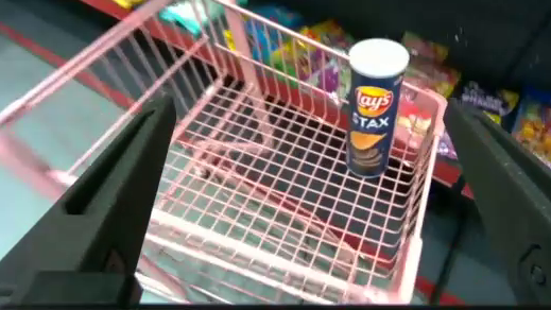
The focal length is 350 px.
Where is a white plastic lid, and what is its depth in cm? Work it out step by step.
Location: (379, 56)
Opposite edges: (349, 58), (409, 58)
Apparent span = 409 - 349 = 60 px
Actual span ~ 6.7 cm
Distance from the camera = focal length * actual span / apparent span = 350 * 6.7 / 60 = 39.1 cm
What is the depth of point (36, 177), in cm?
33.8
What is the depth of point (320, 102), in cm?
73.9
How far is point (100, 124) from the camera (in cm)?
137.9
